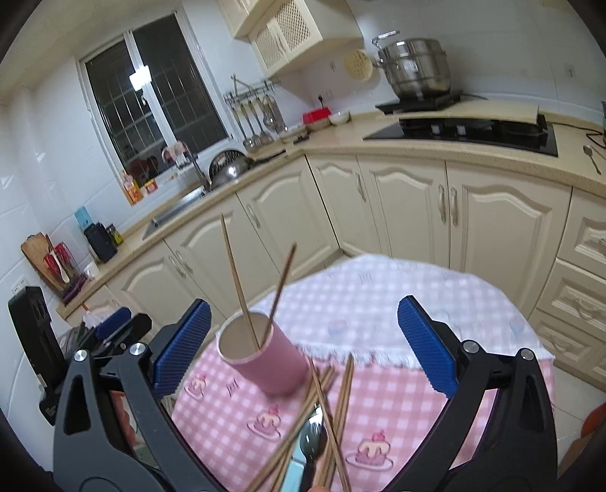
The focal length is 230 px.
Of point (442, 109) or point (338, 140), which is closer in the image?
point (442, 109)

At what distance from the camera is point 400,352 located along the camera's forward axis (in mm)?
261

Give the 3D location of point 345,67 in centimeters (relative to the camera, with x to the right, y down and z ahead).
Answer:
(25.9, -107.0, 122.6)

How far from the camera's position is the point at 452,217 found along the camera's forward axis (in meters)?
0.665

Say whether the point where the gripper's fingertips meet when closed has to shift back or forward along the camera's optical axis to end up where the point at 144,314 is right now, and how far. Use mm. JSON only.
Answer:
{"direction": "forward", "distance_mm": 31}

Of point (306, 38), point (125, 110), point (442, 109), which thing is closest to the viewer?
point (442, 109)

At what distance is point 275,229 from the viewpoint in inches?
50.34

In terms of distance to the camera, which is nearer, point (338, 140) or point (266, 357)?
point (266, 357)

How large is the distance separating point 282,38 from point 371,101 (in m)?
0.708

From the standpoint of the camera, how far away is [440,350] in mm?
69

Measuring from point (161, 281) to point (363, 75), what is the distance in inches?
64.38

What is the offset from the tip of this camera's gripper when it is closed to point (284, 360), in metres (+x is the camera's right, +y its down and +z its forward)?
(-0.026, 0.118, 0.123)

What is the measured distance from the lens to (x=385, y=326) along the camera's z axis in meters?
0.306

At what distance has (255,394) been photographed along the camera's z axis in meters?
0.280

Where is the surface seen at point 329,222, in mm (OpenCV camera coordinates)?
(151, -68, 1465)

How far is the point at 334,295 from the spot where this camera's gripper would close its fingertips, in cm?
28.2

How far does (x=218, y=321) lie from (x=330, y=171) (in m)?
1.053

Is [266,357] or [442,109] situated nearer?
[266,357]

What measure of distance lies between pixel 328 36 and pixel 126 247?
1.601 m

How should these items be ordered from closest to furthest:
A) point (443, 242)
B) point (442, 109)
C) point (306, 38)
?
point (442, 109) → point (443, 242) → point (306, 38)

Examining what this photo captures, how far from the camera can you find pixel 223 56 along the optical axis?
1.292m

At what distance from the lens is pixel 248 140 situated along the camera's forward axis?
1.579 m

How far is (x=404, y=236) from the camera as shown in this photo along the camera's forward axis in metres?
0.943

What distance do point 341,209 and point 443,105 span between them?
76.7 centimetres

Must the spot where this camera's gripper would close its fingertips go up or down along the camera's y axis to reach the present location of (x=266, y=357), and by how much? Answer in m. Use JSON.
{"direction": "down", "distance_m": 0.101}

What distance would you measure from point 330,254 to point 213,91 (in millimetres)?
1452

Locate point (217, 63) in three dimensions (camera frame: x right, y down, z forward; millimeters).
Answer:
(-643, -1249, 1294)
